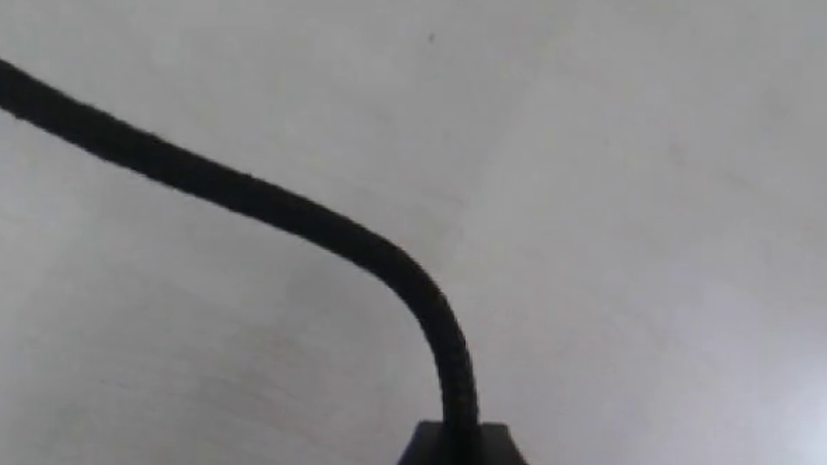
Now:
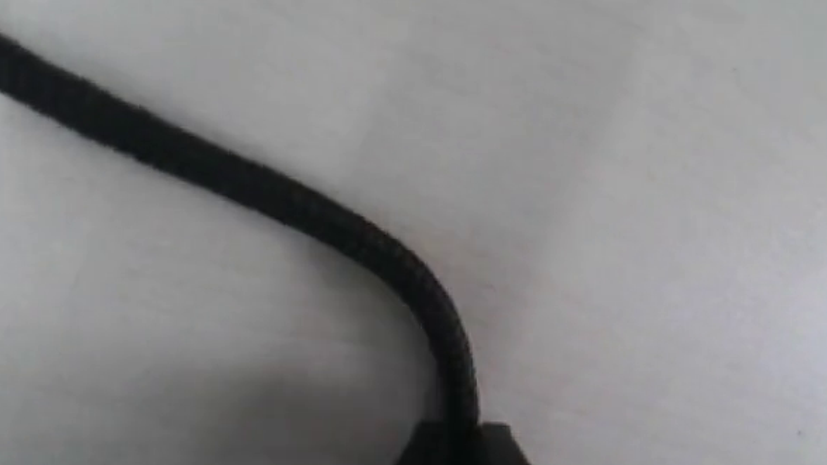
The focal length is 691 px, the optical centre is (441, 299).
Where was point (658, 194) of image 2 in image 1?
hidden
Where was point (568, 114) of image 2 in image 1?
hidden
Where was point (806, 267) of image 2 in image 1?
[540, 358]
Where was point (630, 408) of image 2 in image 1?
hidden
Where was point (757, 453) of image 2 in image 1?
out of view
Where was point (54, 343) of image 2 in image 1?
out of view
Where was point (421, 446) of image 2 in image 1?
on the gripper
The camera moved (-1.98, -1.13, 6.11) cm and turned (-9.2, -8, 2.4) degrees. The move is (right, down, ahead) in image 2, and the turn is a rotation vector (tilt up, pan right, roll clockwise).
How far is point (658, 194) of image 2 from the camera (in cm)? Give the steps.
Same point in image 1: hidden, so can't triangulate
Estimated depth: about 14.3 cm
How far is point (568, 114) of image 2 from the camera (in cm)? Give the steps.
Same point in image 1: hidden, so can't triangulate
Estimated depth: about 13.3 cm
